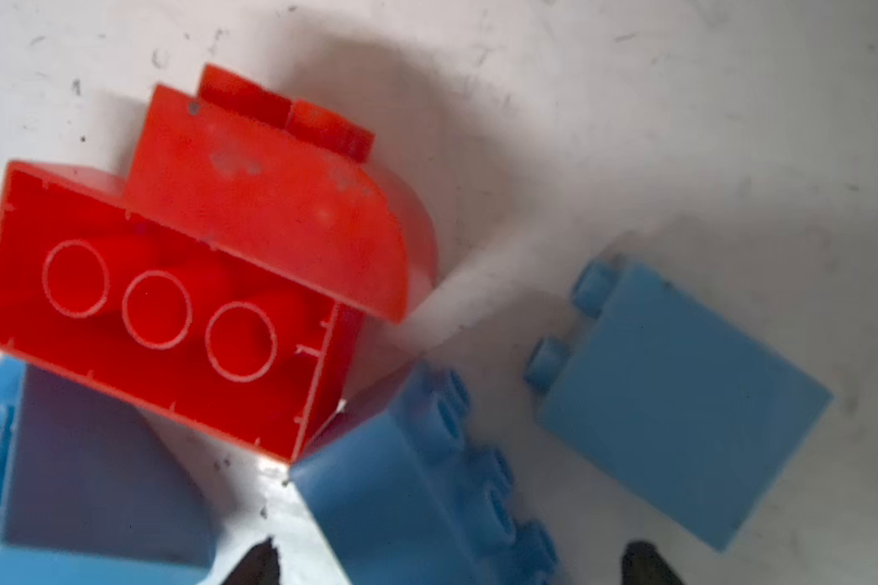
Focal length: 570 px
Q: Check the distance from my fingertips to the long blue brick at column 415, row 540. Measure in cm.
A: 1.1 centimeters
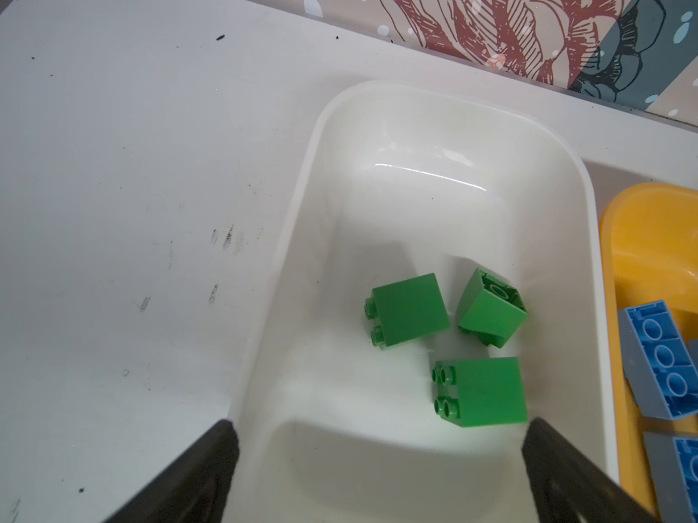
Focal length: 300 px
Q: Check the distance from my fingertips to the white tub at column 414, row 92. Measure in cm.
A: 17.6 centimeters
